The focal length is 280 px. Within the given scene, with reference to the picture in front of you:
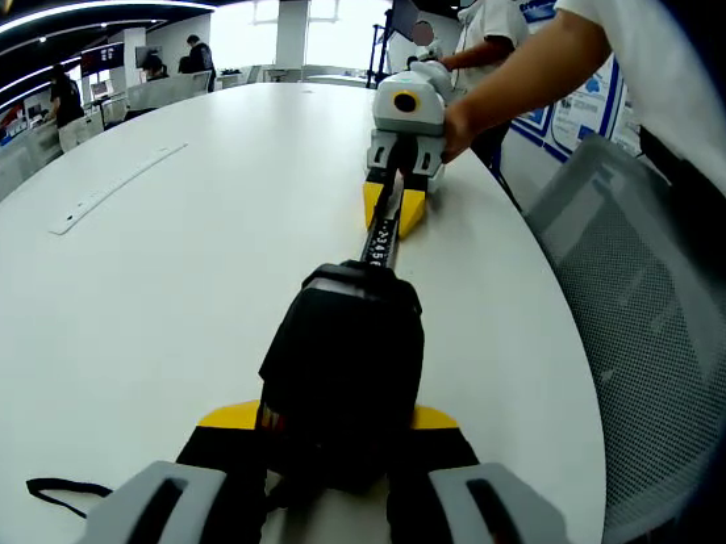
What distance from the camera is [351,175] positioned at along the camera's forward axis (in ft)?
1.155

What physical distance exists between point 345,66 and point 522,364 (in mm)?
5762

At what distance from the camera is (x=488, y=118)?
1.052ft

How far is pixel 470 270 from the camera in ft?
0.793

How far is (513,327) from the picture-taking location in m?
0.198

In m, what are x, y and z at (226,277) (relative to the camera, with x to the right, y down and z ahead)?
(-0.100, 0.004, 0.187)

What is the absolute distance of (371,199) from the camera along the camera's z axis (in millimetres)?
255

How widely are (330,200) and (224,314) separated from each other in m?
0.177

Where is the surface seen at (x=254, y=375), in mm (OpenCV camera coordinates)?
(-60, 57, 138)

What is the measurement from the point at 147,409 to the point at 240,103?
98.3 cm

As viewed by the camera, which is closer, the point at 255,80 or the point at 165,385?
the point at 165,385

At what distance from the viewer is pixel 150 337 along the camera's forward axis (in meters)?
0.137

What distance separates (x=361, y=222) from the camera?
0.876 ft

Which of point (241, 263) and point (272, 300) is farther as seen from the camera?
point (241, 263)

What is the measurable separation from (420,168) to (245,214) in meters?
0.180

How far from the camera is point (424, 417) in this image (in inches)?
3.61

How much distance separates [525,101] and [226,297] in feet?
1.398

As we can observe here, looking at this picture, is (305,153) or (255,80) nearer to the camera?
(305,153)

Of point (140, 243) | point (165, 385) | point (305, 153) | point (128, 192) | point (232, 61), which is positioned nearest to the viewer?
point (165, 385)

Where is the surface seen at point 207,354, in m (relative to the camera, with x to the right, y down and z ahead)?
(-0.091, 0.048, 0.140)

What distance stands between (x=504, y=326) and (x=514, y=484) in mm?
165

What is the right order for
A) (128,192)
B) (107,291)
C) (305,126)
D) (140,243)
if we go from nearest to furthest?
(107,291) < (140,243) < (128,192) < (305,126)

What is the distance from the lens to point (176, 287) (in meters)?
0.171
